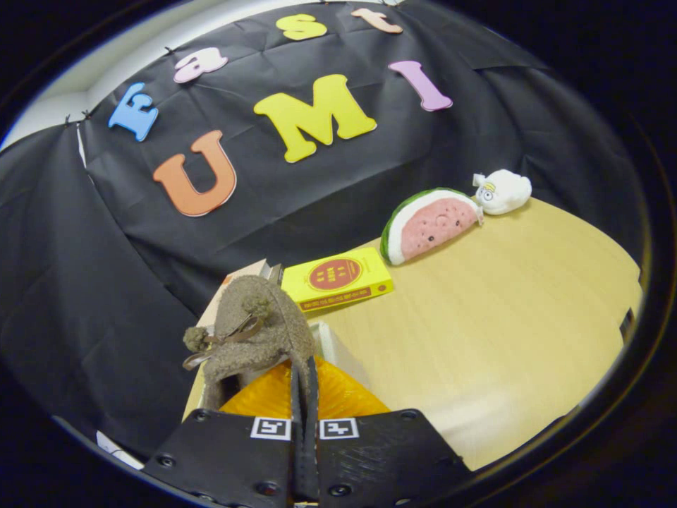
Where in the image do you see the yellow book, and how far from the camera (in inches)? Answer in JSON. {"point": [338, 279], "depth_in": 20.9}
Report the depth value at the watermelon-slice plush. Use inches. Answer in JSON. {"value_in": 20.8}
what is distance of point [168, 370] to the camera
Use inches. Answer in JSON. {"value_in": 24.0}
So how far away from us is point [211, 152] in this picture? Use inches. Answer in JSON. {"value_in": 25.2}
